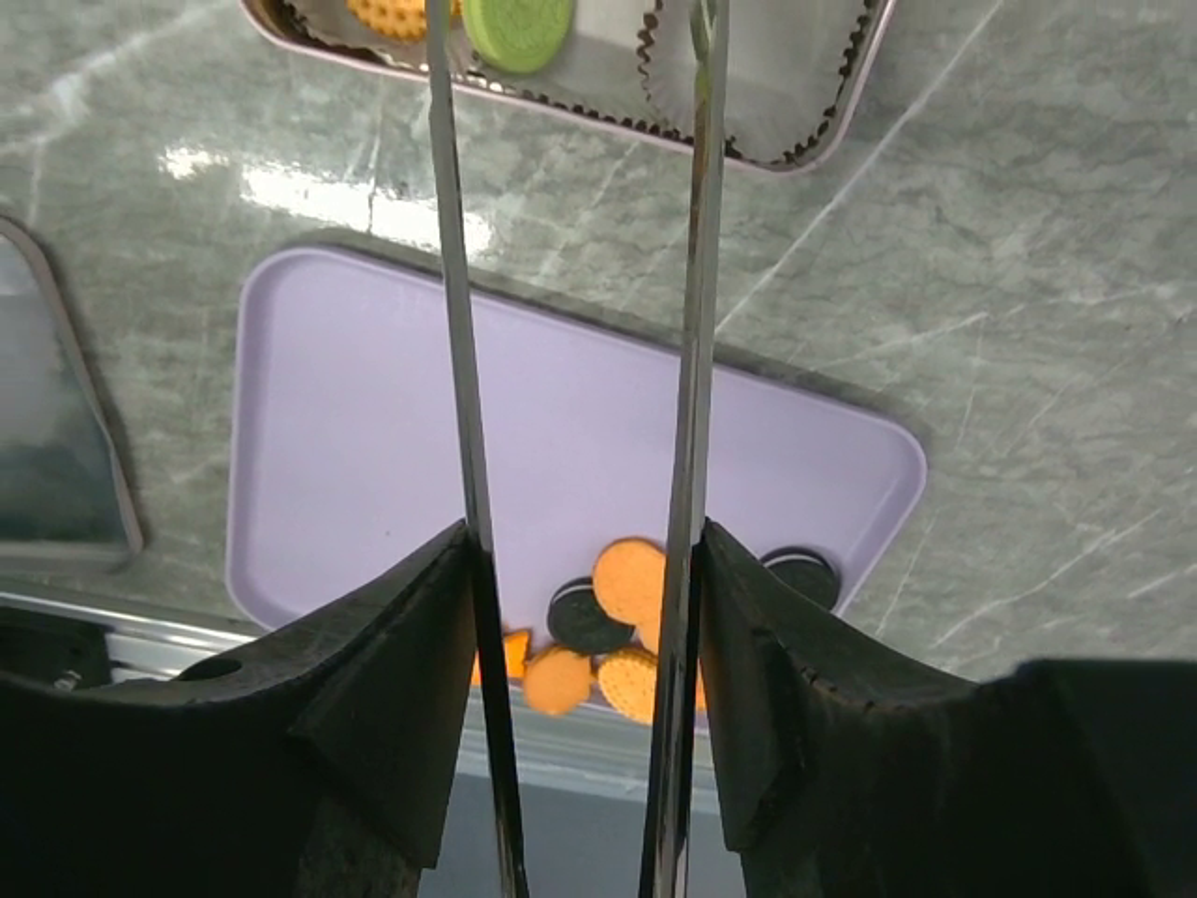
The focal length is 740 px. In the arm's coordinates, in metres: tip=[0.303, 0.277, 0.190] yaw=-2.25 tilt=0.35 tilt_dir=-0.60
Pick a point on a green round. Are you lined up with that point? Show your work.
Green round: at (517, 36)
Going straight down, the gripper lands at: (616, 274)
Error right in the image ≈ -0.030 m
Error up in the image ≈ 0.086 m
Image right, in the arm's axes = (cos(yaw), sin(yaw)) = (cos(-2.25), sin(-2.25)) = (-0.628, -0.778)
Image up, in the arm's axes = (-sin(yaw), cos(yaw)) = (0.778, -0.628)
Move = error right × image right + error up × image up = -0.030 × (-0.628, -0.778) + 0.086 × (0.778, -0.628) = (0.086, -0.031) m
New position = tip + move = (0.303, 0.277) + (0.086, -0.031) = (0.389, 0.246) m
Distance to move = √(0.086² + (-0.031)²) = 0.091 m
Lined up (within 0.02 m)? 0.091 ≥ 0.02, so no
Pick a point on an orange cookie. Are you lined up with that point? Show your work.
Orange cookie: at (558, 674)
Going straight down, the gripper lands at: (616, 274)
Error right in the image ≈ -0.032 m
Error up in the image ≈ -0.216 m
Image right, in the arm's axes = (cos(yaw), sin(yaw)) = (cos(-2.25), sin(-2.25)) = (-0.628, -0.778)
Image up, in the arm's axes = (-sin(yaw), cos(yaw)) = (0.778, -0.628)
Move = error right × image right + error up × image up = -0.032 × (-0.628, -0.778) + (-0.216) × (0.778, -0.628) = (-0.148, 0.161) m
New position = tip + move = (0.303, 0.277) + (-0.148, 0.161) = (0.155, 0.438) m
Distance to move = √((-0.148)² + 0.161²) = 0.219 m
Lined up (within 0.02 m)? 0.219 ≥ 0.02, so no
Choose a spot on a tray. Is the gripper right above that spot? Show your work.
Tray: at (346, 476)
Going straight down, the gripper lands at: (616, 274)
Error right in the image ≈ -0.129 m
Error up in the image ≈ -0.099 m
Image right, in the arm's axes = (cos(yaw), sin(yaw)) = (cos(-2.25), sin(-2.25)) = (-0.628, -0.778)
Image up, in the arm's axes = (-sin(yaw), cos(yaw)) = (0.778, -0.628)
Move = error right × image right + error up × image up = -0.129 × (-0.628, -0.778) + (-0.099) × (0.778, -0.628) = (0.004, 0.163) m
New position = tip + move = (0.303, 0.277) + (0.004, 0.163) = (0.307, 0.440) m
Distance to move = √(0.004² + 0.163²) = 0.163 m
Lined up (within 0.02 m)? 0.163 ≥ 0.02, so no
